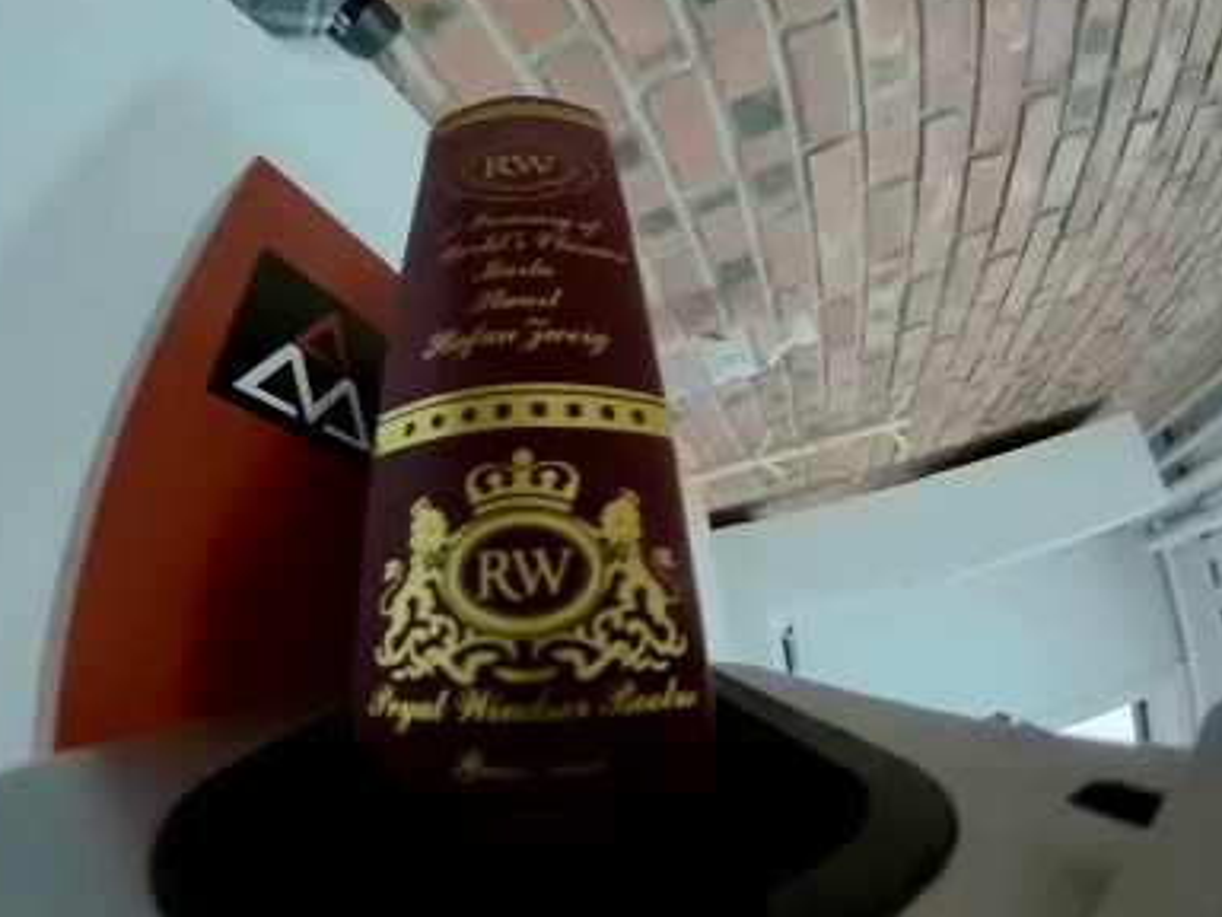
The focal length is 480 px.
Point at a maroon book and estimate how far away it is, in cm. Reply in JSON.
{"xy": [533, 641], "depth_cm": 8.4}
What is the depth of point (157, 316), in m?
0.107
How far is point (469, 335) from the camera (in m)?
0.103
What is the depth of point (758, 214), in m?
0.432
